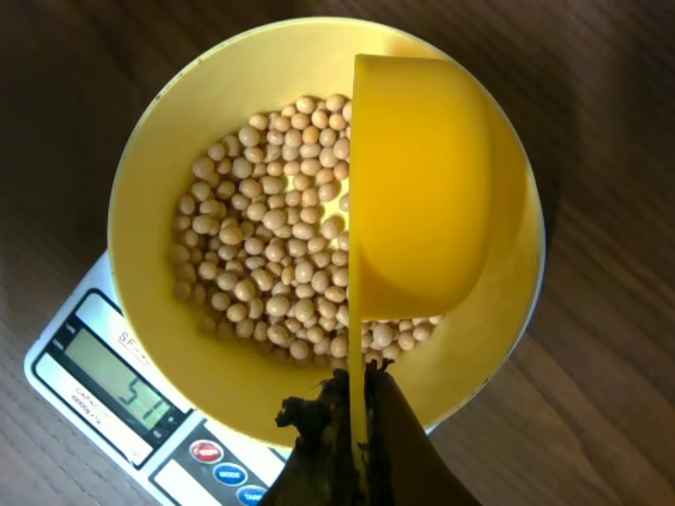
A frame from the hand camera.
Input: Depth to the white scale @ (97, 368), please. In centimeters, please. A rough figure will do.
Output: The white scale @ (97, 368) sits about 20 cm away.
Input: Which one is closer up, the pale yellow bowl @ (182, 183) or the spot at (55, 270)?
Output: The pale yellow bowl @ (182, 183) is closer to the camera.
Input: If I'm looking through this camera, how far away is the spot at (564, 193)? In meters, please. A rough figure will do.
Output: I'd estimate 0.20 m.
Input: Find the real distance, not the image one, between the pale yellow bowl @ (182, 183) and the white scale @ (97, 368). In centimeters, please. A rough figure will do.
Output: Around 10 cm, point to point.
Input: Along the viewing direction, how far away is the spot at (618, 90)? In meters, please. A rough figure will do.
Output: Estimated at 0.19 m.
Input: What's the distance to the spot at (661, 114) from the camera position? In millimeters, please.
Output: Looks like 194 mm.
